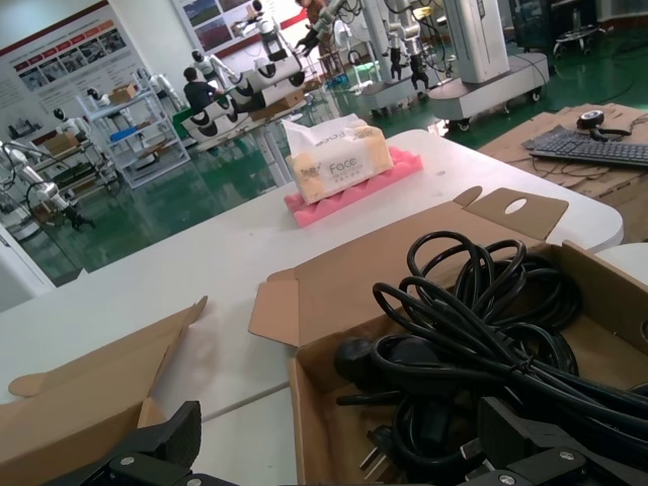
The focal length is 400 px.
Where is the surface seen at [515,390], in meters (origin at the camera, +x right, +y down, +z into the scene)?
(0.103, 0.079, 0.213)

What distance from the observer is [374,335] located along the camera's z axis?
33.4 centimetres

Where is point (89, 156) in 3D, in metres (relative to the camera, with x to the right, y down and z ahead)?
(-3.364, -1.266, 5.595)

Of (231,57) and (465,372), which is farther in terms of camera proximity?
(231,57)

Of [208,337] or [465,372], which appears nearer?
[465,372]

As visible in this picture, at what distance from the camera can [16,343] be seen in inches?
27.63

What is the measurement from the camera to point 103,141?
5432 mm

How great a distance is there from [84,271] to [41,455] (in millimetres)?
2436

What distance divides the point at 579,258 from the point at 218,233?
2.049 feet

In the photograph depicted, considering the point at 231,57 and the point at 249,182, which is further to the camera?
the point at 231,57

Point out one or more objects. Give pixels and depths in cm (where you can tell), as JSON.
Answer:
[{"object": "pronged plug", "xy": [390, 441], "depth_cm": 25.0}, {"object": "box wall", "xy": [315, 405], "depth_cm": 31.0}, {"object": "cables", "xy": [476, 334]}]

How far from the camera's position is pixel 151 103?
5397 mm

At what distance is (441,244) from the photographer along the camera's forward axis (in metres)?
0.39

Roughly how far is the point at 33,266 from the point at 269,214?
2.12 meters

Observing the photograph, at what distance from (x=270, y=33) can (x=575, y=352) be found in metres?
5.93

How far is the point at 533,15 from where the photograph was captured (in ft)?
10.19

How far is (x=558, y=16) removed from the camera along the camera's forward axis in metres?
2.95

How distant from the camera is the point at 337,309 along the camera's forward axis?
377 mm
